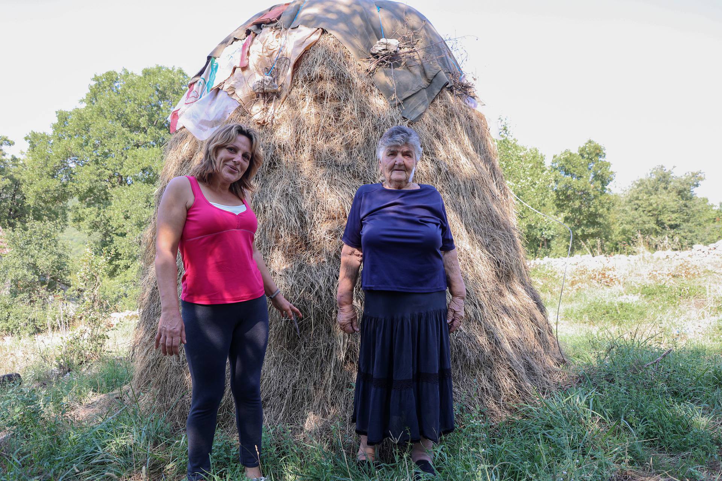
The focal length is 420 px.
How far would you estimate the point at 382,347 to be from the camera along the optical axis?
7.19ft

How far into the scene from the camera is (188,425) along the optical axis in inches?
78.4

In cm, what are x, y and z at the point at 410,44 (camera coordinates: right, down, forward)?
(41, -164, 355)

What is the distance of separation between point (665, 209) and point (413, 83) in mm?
35628

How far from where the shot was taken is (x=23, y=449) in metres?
2.48

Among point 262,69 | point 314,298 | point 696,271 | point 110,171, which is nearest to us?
point 314,298

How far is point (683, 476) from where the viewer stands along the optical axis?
89.4 inches

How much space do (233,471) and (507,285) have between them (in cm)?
251

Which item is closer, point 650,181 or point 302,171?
point 302,171

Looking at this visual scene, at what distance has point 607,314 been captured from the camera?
658cm

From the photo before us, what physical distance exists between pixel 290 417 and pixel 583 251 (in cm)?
3207

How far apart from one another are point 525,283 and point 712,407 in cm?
155

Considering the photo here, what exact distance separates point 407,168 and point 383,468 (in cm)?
158

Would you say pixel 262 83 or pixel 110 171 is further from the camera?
pixel 110 171

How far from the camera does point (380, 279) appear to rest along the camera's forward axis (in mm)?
2164

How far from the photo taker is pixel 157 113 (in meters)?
21.6

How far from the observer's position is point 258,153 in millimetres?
2219

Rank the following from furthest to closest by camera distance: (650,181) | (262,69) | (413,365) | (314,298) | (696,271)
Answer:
(650,181) > (696,271) > (262,69) > (314,298) > (413,365)

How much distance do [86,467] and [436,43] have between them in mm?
4065

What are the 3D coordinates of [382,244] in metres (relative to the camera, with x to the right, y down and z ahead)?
(0.11, 0.02, 2.17)

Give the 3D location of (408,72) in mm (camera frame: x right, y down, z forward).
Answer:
(397, -1392, 3516)

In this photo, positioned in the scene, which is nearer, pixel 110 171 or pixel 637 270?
pixel 637 270

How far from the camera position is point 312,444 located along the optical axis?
8.53 feet
